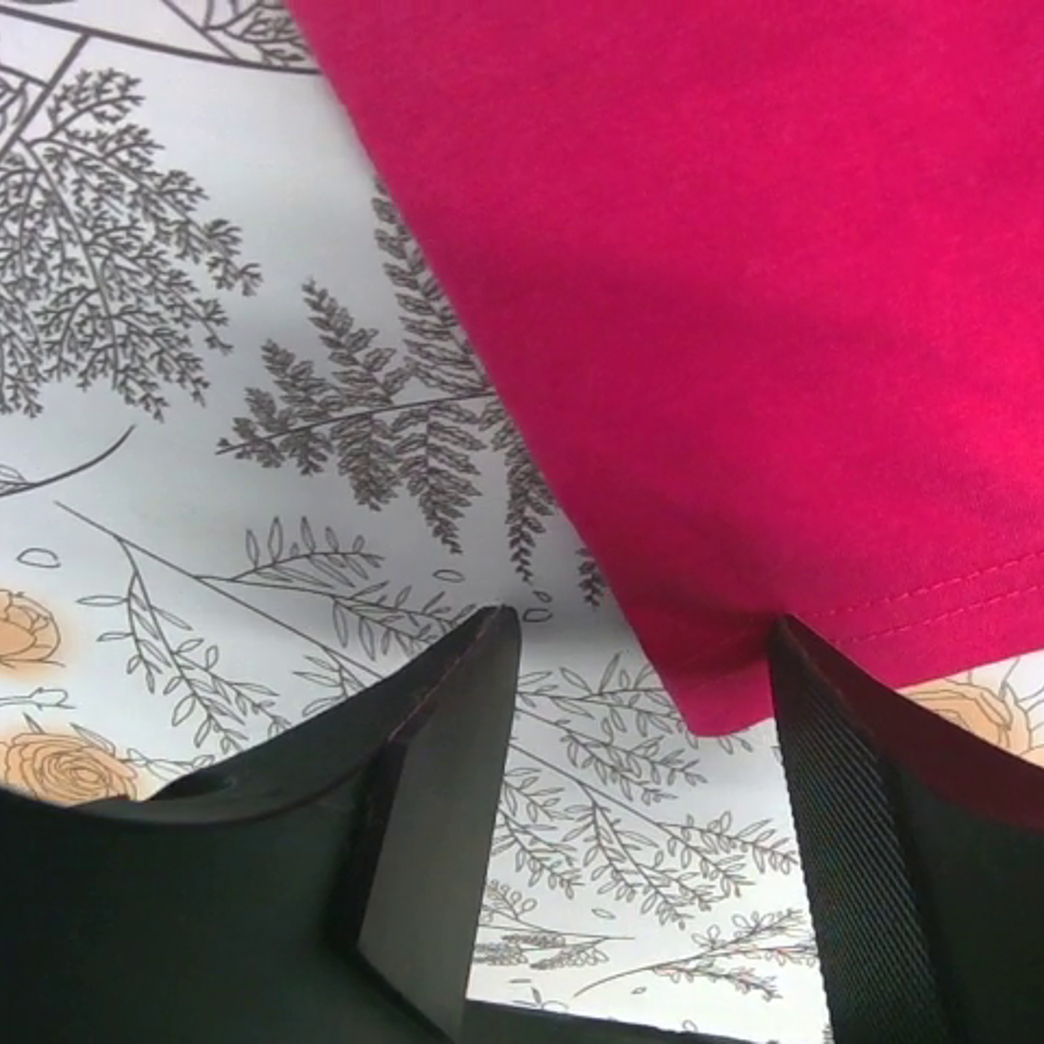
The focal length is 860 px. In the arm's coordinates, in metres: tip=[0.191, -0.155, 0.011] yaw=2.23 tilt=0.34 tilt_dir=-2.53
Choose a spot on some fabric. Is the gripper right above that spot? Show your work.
Fabric: pixel (934, 320)
Spot straight below the gripper: (636, 630)
Gap right in the picture: about 0.042 m
Gap up in the picture: about 0.056 m
Picture right, in the arm's axes = (cos(yaw), sin(yaw)) = (cos(2.23), sin(2.23)) = (-0.612, 0.790)
Picture up, in the arm's axes = (-sin(yaw), cos(yaw)) = (-0.790, -0.612)
Move = gap right * picture right + gap up * picture up = 0.042 * (-0.612, 0.790) + 0.056 * (-0.790, -0.612) = (-0.070, -0.001) m
New position = tip + move = (0.191, -0.155) + (-0.070, -0.001) = (0.121, -0.156) m
Distance to move = sqrt((-0.070)^2 + (-0.001)^2) = 0.070 m
Lined up (within 0.02 m)? 0.070 >= 0.02, so no
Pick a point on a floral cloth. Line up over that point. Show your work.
Floral cloth: pixel (253, 477)
Spot straight below the gripper: (636, 630)
Gap right in the picture: about -0.061 m
Gap up in the picture: about 0.029 m
Picture right, in the arm's axes = (cos(yaw), sin(yaw)) = (cos(2.23), sin(2.23)) = (-0.612, 0.790)
Picture up, in the arm's axes = (-sin(yaw), cos(yaw)) = (-0.790, -0.612)
Move = gap right * picture right + gap up * picture up = -0.061 * (-0.612, 0.790) + 0.029 * (-0.790, -0.612) = (0.014, -0.066) m
New position = tip + move = (0.191, -0.155) + (0.014, -0.066) = (0.205, -0.221) m
Distance to move = sqrt(0.014^2 + (-0.066)^2) = 0.067 m
Lined up already (within 0.02 m)? 0.067 >= 0.02, so no
